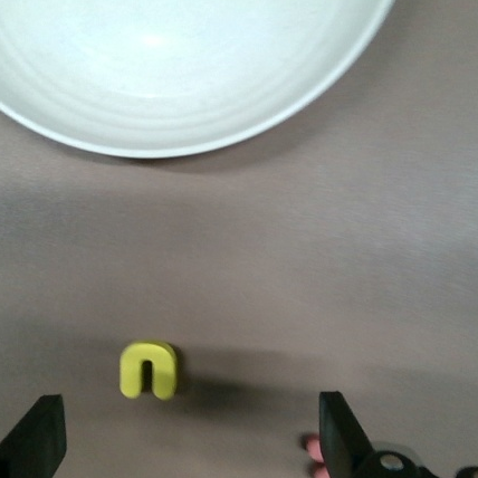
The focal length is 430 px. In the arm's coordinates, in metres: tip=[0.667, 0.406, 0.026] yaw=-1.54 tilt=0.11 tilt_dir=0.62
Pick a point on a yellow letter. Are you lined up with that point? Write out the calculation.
Yellow letter: pixel (158, 352)
Spot straight below the gripper: (201, 371)
Gap right in the picture: about -0.018 m
Gap up in the picture: about 0.011 m
Picture right, in the arm's axes = (cos(yaw), sin(yaw)) = (cos(-1.54), sin(-1.54)) = (0.031, -1.000)
Picture up, in the arm's axes = (-sin(yaw), cos(yaw)) = (1.000, 0.031)
Move = gap right * picture right + gap up * picture up = -0.018 * (0.031, -1.000) + 0.011 * (1.000, 0.031) = (0.010, 0.018) m
New position = tip + move = (0.667, 0.406) + (0.010, 0.018) = (0.677, 0.424) m
Length of the move = sqrt(0.010^2 + 0.018^2) = 0.021 m
Lined up (within 0.02 m)? 0.021 >= 0.02, so no
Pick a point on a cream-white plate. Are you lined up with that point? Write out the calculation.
Cream-white plate: pixel (123, 64)
Spot straight below the gripper: (201, 371)
Gap right in the picture: about -0.030 m
Gap up in the picture: about 0.137 m
Picture right, in the arm's axes = (cos(yaw), sin(yaw)) = (cos(-1.54), sin(-1.54)) = (0.031, -1.000)
Picture up, in the arm's axes = (-sin(yaw), cos(yaw)) = (1.000, 0.031)
Move = gap right * picture right + gap up * picture up = -0.030 * (0.031, -1.000) + 0.137 * (1.000, 0.031) = (0.136, 0.034) m
New position = tip + move = (0.667, 0.406) + (0.136, 0.034) = (0.803, 0.440) m
Length of the move = sqrt(0.136^2 + 0.034^2) = 0.140 m
Lined up (within 0.02 m)? 0.140 >= 0.02, so no
